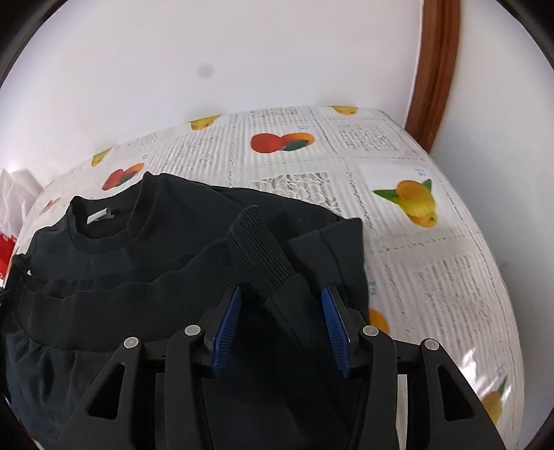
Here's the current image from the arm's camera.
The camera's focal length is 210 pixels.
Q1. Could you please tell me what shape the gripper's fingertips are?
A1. Tapered, narrowing to a point

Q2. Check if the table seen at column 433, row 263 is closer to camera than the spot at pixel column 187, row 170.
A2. Yep

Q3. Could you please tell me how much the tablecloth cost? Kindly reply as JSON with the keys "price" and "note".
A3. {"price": null, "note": "The price can't be told from the photo."}

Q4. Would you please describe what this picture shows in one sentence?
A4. A robotic gripper with blue-tipped fingers is positioned over a crumpled black garment lying on a table covered with a white, fruit-patterned cloth.

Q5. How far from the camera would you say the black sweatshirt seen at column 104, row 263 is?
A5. Roughly 16.2 cm

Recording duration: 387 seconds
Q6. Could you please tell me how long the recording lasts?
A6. 387 seconds

